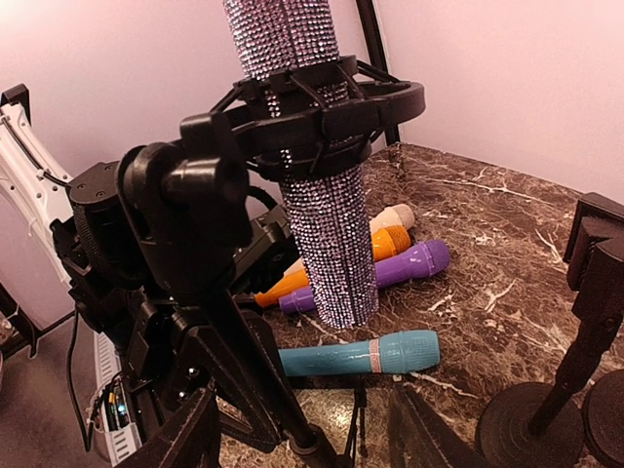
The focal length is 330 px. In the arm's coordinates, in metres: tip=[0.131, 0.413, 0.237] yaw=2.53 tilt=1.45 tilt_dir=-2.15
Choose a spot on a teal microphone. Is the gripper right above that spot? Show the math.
Teal microphone: pixel (402, 351)
Going straight down, the gripper lands: below the image
Gap right in the image ≈ 0.053 m
Gap up in the image ≈ 0.144 m
Image right, in the arm's axes = (cos(yaw), sin(yaw)) = (cos(2.53), sin(2.53)) = (-0.819, 0.574)
Image up, in the arm's axes = (-sin(yaw), cos(yaw)) = (-0.574, -0.819)
Move = gap right × image right + gap up × image up = 0.053 × (-0.819, 0.574) + 0.144 × (-0.574, -0.819) = (-0.126, -0.088) m
Goal = tip + move = (0.131, 0.413) + (-0.126, -0.088) = (0.005, 0.325) m
Length of the move = √((-0.126)² + (-0.088)²) = 0.154 m
Lined up (within 0.02 m)? 0.154 ≥ 0.02, so no
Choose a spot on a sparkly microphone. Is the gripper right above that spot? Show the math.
Sparkly microphone: pixel (280, 34)
Going straight down, the gripper lands: below the image
Gap right in the image ≈ 0.015 m
Gap up in the image ≈ 0.074 m
Image right, in the arm's axes = (cos(yaw), sin(yaw)) = (cos(2.53), sin(2.53)) = (-0.819, 0.574)
Image up, in the arm's axes = (-sin(yaw), cos(yaw)) = (-0.574, -0.819)
Move = gap right × image right + gap up × image up = 0.015 × (-0.819, 0.574) + 0.074 × (-0.574, -0.819) = (-0.055, -0.052) m
Goal = tip + move = (0.131, 0.413) + (-0.055, -0.052) = (0.076, 0.361) m
Length of the move = √((-0.055)² + (-0.052)²) = 0.076 m
Lined up (within 0.02 m)? 0.076 ≥ 0.02, so no
